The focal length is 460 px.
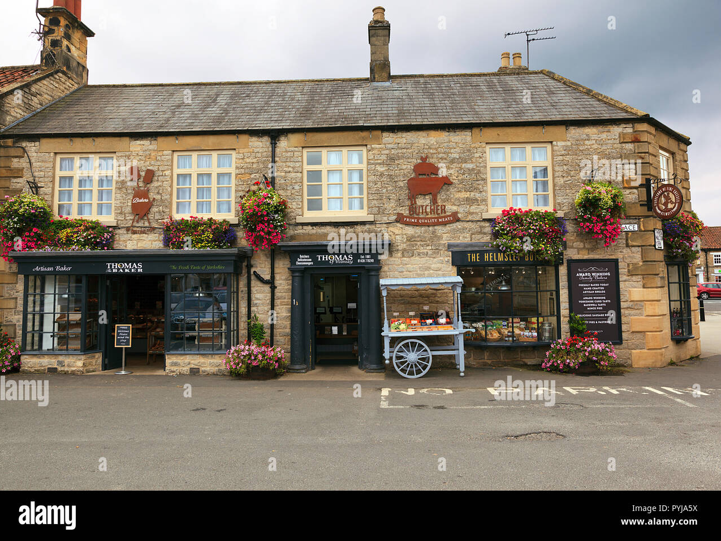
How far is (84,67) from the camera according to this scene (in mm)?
15704

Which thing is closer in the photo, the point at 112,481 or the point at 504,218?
the point at 112,481

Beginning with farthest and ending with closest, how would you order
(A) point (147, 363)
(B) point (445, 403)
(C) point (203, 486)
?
(A) point (147, 363) → (B) point (445, 403) → (C) point (203, 486)

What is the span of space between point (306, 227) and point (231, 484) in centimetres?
798

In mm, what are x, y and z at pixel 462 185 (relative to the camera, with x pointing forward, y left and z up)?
(11898, -2646, 2199)

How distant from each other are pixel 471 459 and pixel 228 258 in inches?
308

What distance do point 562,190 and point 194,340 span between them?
33.2 feet

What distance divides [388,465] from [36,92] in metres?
14.9

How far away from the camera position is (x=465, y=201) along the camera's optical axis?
38.9 feet

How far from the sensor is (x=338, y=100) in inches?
534

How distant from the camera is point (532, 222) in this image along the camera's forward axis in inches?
445

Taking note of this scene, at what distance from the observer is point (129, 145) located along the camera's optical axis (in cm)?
1229

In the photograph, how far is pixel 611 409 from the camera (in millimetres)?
7665

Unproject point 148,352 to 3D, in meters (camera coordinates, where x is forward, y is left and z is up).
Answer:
(13.22, 6.15, -2.39)

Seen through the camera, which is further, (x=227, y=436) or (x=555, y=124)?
(x=555, y=124)

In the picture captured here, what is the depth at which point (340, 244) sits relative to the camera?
1158cm

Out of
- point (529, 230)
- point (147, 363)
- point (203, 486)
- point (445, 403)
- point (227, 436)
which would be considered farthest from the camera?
point (147, 363)

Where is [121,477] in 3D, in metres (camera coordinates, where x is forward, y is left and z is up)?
(4.86, 2.55, -2.21)

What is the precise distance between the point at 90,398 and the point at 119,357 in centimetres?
429

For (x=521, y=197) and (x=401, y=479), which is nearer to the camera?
(x=401, y=479)

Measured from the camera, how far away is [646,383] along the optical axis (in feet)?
31.8

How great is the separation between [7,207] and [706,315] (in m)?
34.9

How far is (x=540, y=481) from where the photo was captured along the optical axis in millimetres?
4682
